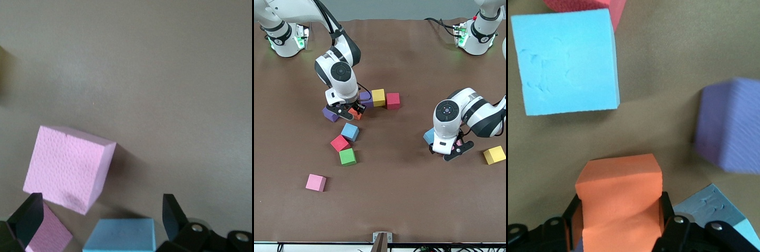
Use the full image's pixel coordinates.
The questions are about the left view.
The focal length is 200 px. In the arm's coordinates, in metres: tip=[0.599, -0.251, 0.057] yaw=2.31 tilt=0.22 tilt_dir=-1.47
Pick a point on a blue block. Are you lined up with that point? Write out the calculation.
Blue block: at (121, 236)
Where the gripper would land: (116, 186)
Offset right in the picture ~ 0.011 m
Offset up in the picture ~ -0.037 m
Picture right, in the arm's axes = (cos(yaw), sin(yaw)) = (cos(2.31), sin(2.31)) = (-0.674, 0.739)
Picture up, in the arm's axes = (-sin(yaw), cos(yaw)) = (-0.739, -0.674)
Move = offset right * picture right + offset up * picture up = 0.011 * (-0.674, 0.739) + (-0.037) * (-0.739, -0.674) = (0.020, 0.033) m
New position = tip + move = (0.599, -0.251) + (0.020, 0.033) = (0.619, -0.218) m
Distance to move = sqrt(0.020**2 + 0.033**2) = 0.039 m
Lined up (within 0.02 m)? 0.039 >= 0.02, so no
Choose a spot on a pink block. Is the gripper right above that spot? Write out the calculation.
Pink block: at (69, 167)
Where the gripper would land: (116, 186)
Offset right in the picture ~ -0.028 m
Offset up in the picture ~ 0.030 m
Picture right, in the arm's axes = (cos(yaw), sin(yaw)) = (cos(2.31), sin(2.31)) = (-0.674, 0.739)
Picture up, in the arm's axes = (-sin(yaw), cos(yaw)) = (-0.739, -0.674)
Move = offset right * picture right + offset up * picture up = -0.028 * (-0.674, 0.739) + 0.030 * (-0.739, -0.674) = (-0.003, -0.041) m
New position = tip + move = (0.599, -0.251) + (-0.003, -0.041) = (0.596, -0.292) m
Distance to move = sqrt((-0.003)**2 + (-0.041)**2) = 0.041 m
Lined up (within 0.02 m)? 0.041 >= 0.02, so no
